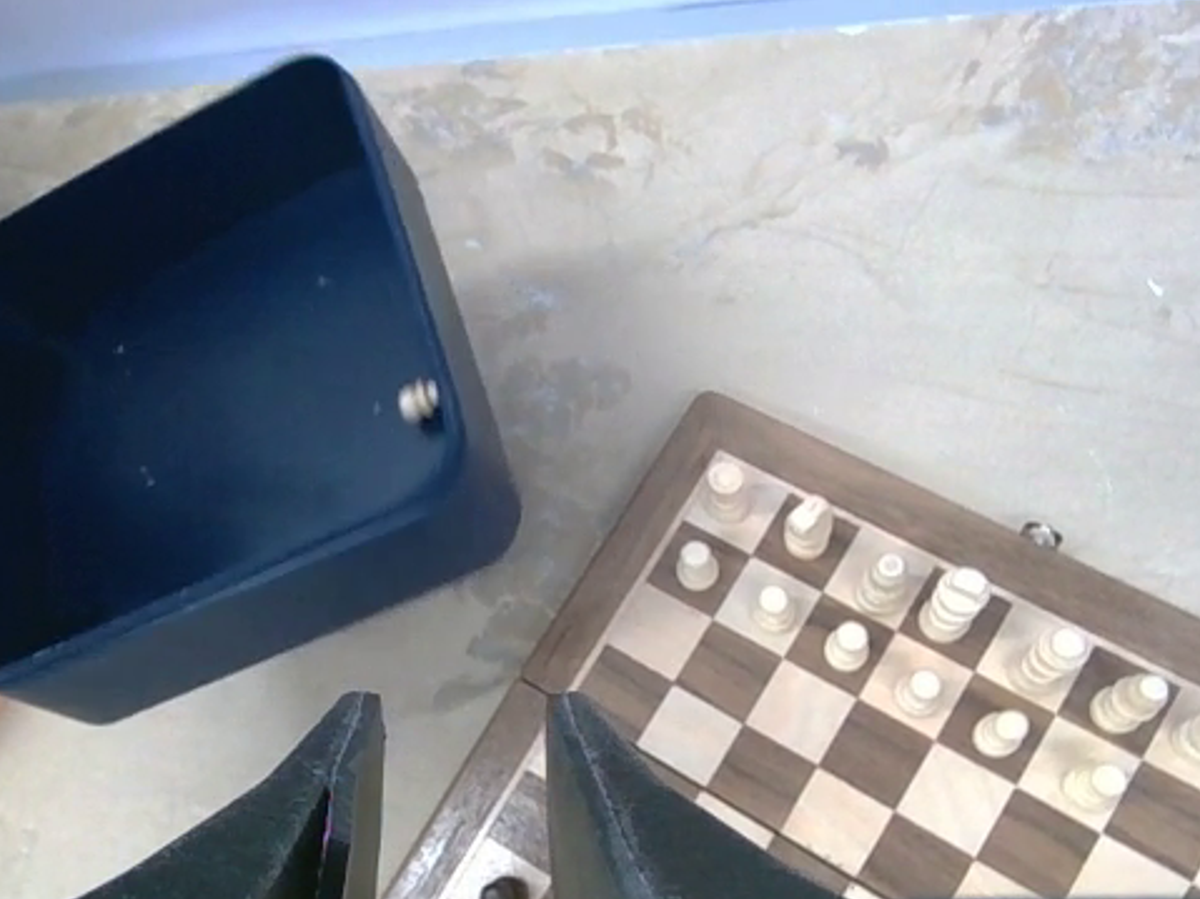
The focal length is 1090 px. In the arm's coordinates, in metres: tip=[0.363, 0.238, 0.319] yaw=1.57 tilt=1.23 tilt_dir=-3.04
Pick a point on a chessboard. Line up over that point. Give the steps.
Chessboard: at (958, 724)
Going straight down, the gripper lands at: (675, 880)
Offset right in the picture ~ 0.107 m
Offset up in the picture ~ 0.051 m
Picture right, in the arm's axes = (cos(yaw), sin(yaw)) = (cos(1.57), sin(1.57)) = (0.001, 1.000)
Picture up, in the arm's axes = (-sin(yaw), cos(yaw)) = (-1.000, 0.001)
Move = offset right * picture right + offset up * picture up = 0.107 * (0.001, 1.000) + 0.051 * (-1.000, 0.001) = (-0.051, 0.107) m
Target = tip + move = (0.363, 0.238) + (-0.051, 0.107) = (0.312, 0.345) m
Length of the move = sqrt((-0.051)**2 + 0.107**2) = 0.119 m
Lined up already (within 0.02 m)? 0.119 >= 0.02, so no
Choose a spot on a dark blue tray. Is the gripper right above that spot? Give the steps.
Dark blue tray: at (191, 321)
Going straight down, the gripper lands at: (675, 880)
Offset right in the picture ~ -0.166 m
Offset up in the picture ~ 0.208 m
Picture right, in the arm's axes = (cos(yaw), sin(yaw)) = (cos(1.57), sin(1.57)) = (0.001, 1.000)
Picture up, in the arm's axes = (-sin(yaw), cos(yaw)) = (-1.000, 0.001)
Move = offset right * picture right + offset up * picture up = -0.166 * (0.001, 1.000) + 0.208 * (-1.000, 0.001) = (-0.208, -0.166) m
Target = tip + move = (0.363, 0.238) + (-0.208, -0.166) = (0.155, 0.072) m
Length of the move = sqrt((-0.208)**2 + (-0.166)**2) = 0.266 m
Lined up (within 0.02 m)? 0.266 >= 0.02, so no
